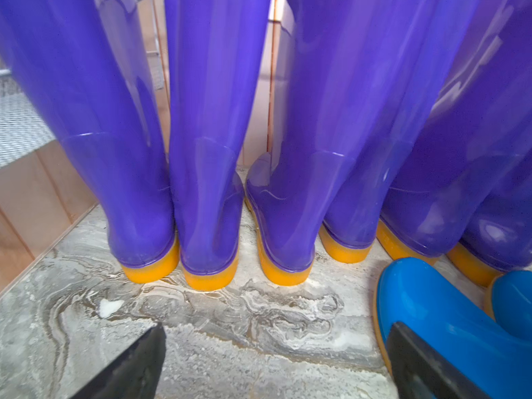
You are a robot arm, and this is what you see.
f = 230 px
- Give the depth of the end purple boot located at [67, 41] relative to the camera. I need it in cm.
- about 11.5 cm
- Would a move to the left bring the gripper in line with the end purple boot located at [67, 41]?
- yes
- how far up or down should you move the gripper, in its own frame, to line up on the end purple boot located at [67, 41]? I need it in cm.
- 10.4 cm up
